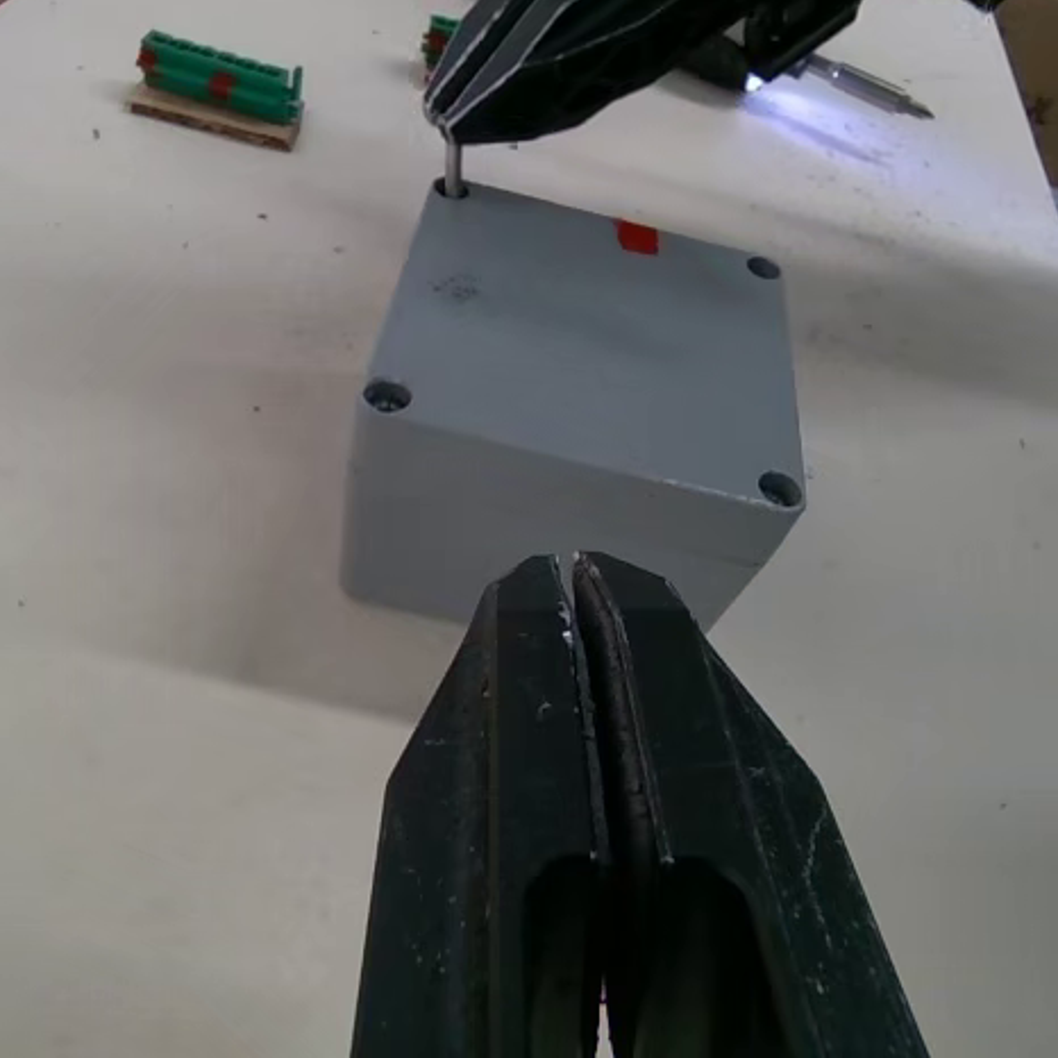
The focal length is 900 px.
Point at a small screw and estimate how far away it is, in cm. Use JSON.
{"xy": [457, 169], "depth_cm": 18.3}
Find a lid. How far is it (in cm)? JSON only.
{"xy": [598, 355], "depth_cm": 16.1}
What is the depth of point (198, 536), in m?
0.190
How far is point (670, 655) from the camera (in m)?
0.073
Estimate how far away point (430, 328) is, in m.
0.158
